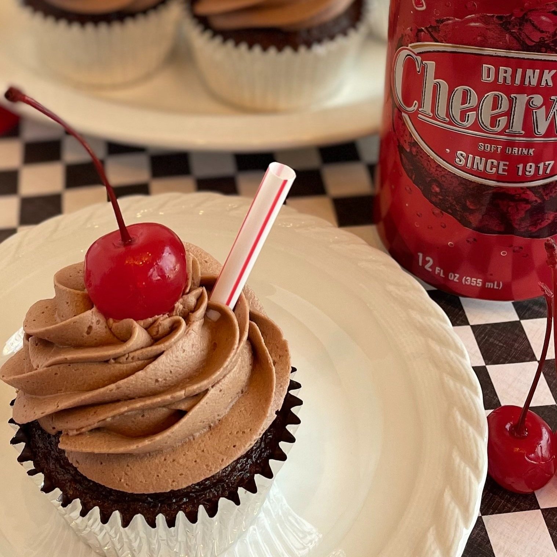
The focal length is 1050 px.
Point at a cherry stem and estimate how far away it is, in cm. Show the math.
Location: (98, 166)
Endpoints: (14, 87), (131, 241)
Span in the image = √((131 − 14)² + (241 − 87)²) = 193 px
True span ≈ 4.4 cm
Depth = focal length × true span / span in the image = 1050 × 4.4 / 193 = 23.9 cm
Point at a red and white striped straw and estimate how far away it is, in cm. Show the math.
Location: (252, 234)
Endpoints: (220, 303), (285, 165)
Span in the image = √((285 − 220)² + (303 − 165)²) = 153 px
True span ≈ 3.6 cm
Depth = focal length × true span / span in the image = 1050 × 3.6 / 153 = 24.7 cm
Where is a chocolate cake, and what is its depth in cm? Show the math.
Location: (155, 501)
Endpoints: (31, 474), (284, 459)
Span in the image = √((284 − 31)² + (474 − 459)²) = 253 px
True span ≈ 6.1 cm
Depth = focal length × true span / span in the image = 1050 × 6.1 / 253 = 25.3 cm
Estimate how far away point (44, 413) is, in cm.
24.3
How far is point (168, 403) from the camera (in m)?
0.243
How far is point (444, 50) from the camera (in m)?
0.266
